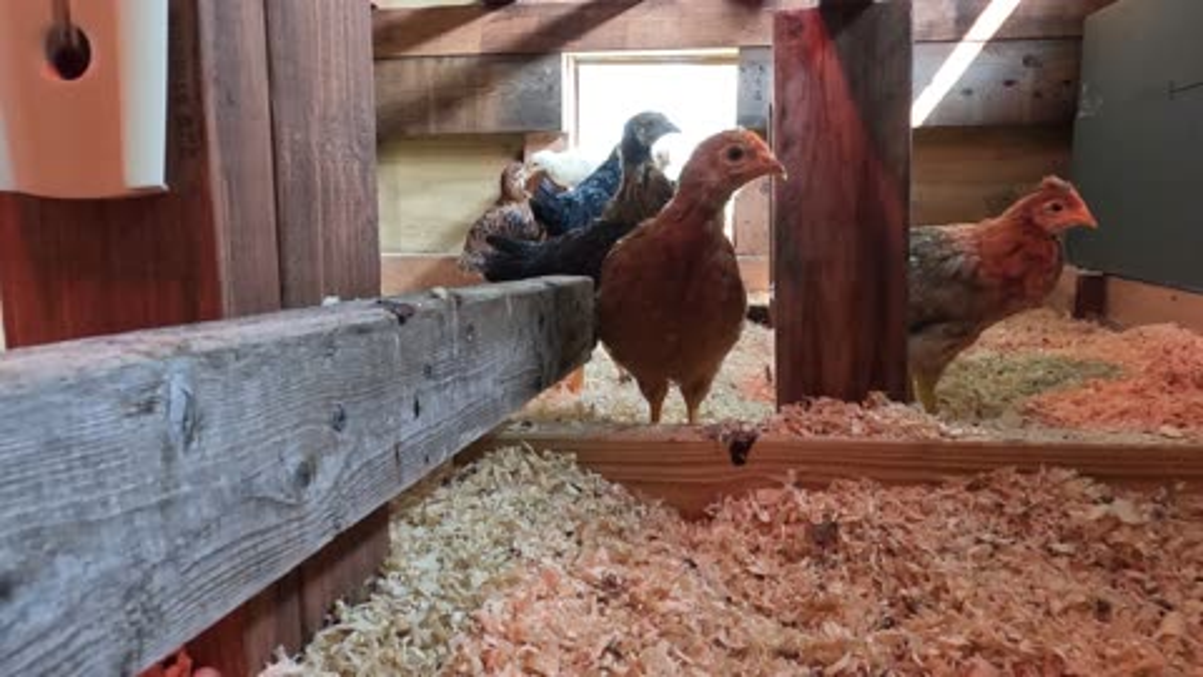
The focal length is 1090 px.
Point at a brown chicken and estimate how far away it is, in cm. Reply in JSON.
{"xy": [682, 279], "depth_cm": 86.7}
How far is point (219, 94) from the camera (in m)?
0.516
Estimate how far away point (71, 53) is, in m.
0.501
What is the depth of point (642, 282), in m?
0.876
